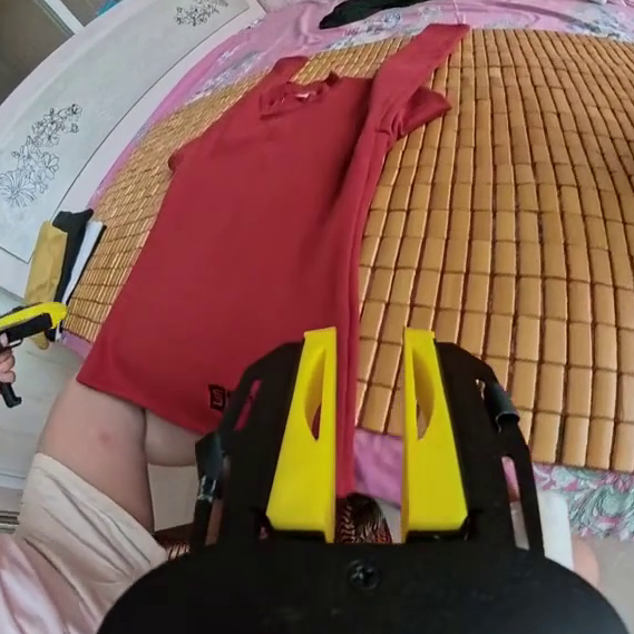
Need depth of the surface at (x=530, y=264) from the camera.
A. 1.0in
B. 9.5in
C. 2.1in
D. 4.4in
B
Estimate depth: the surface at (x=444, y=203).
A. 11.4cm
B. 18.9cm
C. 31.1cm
C
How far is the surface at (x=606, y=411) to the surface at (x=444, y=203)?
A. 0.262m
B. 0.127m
A
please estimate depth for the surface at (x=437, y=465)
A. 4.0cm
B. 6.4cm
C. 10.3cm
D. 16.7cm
B
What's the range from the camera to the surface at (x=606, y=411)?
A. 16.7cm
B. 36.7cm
A
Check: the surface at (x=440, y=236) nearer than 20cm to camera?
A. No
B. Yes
A
